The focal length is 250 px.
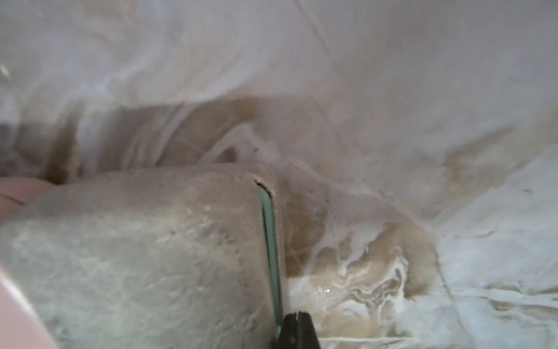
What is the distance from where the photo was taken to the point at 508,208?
0.095m

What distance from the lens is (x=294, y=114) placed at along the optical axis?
0.084m

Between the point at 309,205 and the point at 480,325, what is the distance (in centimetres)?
11.6

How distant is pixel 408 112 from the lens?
0.270 feet

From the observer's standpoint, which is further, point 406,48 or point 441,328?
point 441,328

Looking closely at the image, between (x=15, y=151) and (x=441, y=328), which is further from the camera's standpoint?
(x=441, y=328)

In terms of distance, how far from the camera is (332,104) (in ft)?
0.270

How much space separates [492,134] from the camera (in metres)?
0.084

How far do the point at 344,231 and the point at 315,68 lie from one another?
2.32 inches

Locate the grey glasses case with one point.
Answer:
(140, 272)

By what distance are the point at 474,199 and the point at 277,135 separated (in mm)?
82

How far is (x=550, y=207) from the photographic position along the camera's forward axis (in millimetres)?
94

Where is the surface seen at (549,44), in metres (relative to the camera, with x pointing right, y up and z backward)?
(0.085, 0.038, -0.073)

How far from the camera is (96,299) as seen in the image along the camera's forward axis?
7.1 centimetres

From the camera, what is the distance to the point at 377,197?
0.310 ft

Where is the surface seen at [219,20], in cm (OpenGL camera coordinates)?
(-1.7, 4.1, -7.5)
